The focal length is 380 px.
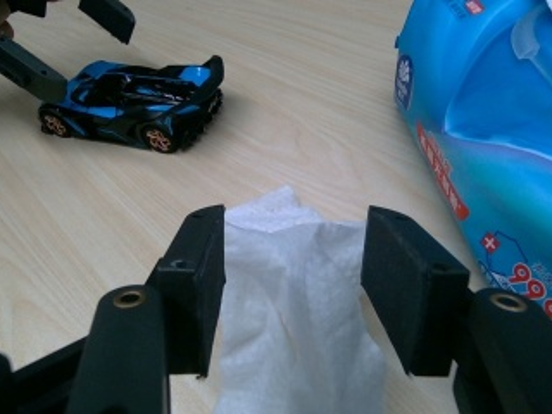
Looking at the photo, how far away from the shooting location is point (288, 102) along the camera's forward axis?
264mm

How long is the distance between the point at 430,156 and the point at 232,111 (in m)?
0.140

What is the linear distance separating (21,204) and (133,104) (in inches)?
3.69

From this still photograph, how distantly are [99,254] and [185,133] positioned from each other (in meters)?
0.091

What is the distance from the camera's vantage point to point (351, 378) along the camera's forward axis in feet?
0.419

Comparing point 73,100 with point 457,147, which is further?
point 73,100

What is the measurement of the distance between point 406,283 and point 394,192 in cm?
12.8

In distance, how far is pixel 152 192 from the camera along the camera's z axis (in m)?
0.220

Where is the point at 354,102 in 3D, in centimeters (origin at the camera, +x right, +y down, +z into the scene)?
(5.3, -7.0, 25.5)

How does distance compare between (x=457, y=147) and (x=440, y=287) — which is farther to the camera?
(x=457, y=147)

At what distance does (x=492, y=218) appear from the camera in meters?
0.143

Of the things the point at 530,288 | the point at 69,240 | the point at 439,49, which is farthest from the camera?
the point at 69,240

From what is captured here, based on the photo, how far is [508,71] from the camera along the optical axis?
156mm

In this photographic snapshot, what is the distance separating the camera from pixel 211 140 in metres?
0.246

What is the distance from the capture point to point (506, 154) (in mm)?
139

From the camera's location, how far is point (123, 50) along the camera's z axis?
1.161 feet

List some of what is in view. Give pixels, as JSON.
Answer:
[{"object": "crumpled white wipe", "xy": [290, 292]}]

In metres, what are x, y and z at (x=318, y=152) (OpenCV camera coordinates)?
(0.025, -0.033, 0.227)
